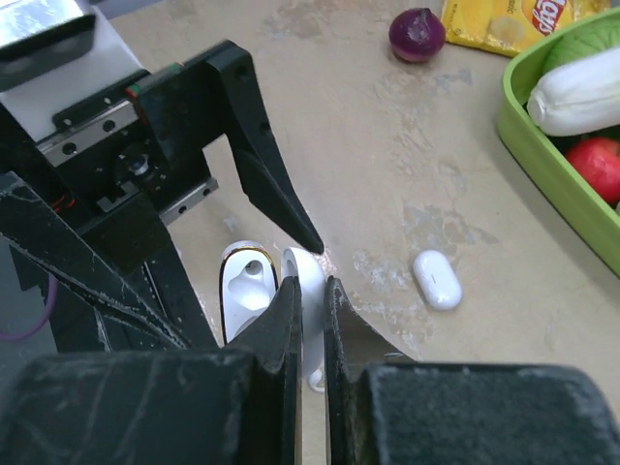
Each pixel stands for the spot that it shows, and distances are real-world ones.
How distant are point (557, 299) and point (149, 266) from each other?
0.462 meters

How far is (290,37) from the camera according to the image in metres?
0.563

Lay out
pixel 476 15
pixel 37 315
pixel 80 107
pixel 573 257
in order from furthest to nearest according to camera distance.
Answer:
pixel 476 15 > pixel 573 257 > pixel 37 315 > pixel 80 107

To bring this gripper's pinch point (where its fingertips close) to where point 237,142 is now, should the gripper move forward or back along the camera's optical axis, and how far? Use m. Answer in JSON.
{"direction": "forward", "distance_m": 0.065}

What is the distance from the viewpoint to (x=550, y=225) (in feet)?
1.487

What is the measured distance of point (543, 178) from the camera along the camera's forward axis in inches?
17.44

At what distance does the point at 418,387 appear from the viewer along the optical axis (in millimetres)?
32

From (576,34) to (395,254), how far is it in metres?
0.334

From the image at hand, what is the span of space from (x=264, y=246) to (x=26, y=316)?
0.267 m

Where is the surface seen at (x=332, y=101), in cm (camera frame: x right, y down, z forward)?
(2.1, -18.7, 52.0)

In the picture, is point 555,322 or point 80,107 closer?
point 80,107

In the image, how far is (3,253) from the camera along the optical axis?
1.415 ft

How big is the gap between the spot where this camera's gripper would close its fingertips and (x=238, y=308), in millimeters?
32

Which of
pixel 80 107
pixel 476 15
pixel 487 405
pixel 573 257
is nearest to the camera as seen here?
pixel 487 405

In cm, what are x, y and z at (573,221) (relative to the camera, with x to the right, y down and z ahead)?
(29.8, -2.0, 44.0)

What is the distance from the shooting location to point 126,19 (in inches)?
22.73

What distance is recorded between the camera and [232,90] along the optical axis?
0.192m

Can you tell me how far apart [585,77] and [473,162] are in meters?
0.148

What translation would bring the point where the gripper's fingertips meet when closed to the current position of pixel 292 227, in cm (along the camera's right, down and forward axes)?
(-1.4, -2.5, 8.6)

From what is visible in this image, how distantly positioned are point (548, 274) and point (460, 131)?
21.0 centimetres

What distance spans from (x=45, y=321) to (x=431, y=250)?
42.6 centimetres

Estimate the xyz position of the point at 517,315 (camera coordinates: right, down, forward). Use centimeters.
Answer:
(22.0, 8.4, 41.5)

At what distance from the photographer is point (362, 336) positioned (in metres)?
0.086

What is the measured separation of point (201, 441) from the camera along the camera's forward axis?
0.029 meters

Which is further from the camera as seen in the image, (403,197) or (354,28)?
(354,28)

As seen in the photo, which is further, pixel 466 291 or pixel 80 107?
pixel 466 291

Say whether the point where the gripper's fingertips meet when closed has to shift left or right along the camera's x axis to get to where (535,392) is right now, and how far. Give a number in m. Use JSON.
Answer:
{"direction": "right", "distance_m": 0.020}
